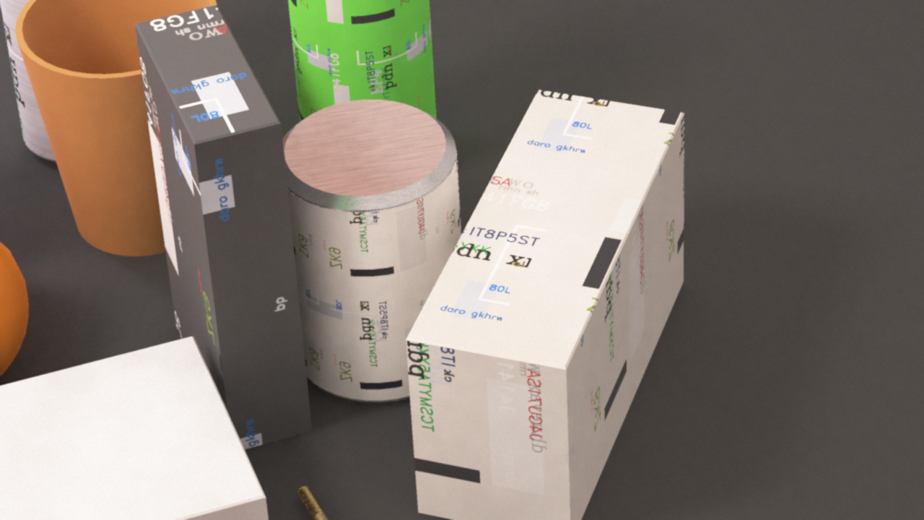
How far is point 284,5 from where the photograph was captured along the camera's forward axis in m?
1.47

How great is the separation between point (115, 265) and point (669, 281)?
0.25 metres

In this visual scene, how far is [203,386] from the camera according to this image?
1173 mm

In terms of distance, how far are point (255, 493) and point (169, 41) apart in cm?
18.6

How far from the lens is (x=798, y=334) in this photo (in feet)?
4.12

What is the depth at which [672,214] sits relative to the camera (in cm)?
124.0

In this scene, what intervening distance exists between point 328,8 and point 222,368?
0.19m

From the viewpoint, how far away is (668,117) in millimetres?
1225

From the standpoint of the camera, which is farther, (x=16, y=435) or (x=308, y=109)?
(x=308, y=109)

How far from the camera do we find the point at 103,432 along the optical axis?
3.785 ft

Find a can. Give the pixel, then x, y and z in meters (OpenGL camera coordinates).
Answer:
[368,238], at (-0.037, 0.009, -1.172)

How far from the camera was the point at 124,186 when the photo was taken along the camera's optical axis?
1.29 metres

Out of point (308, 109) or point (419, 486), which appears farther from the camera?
point (308, 109)

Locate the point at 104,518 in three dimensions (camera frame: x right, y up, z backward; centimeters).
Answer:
(-13.6, -9.9, -111.5)

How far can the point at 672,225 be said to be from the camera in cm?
124.3

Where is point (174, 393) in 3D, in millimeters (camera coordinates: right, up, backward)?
(-115, -53, -1170)

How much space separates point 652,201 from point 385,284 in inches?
4.52

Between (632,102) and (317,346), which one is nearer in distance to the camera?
(317,346)
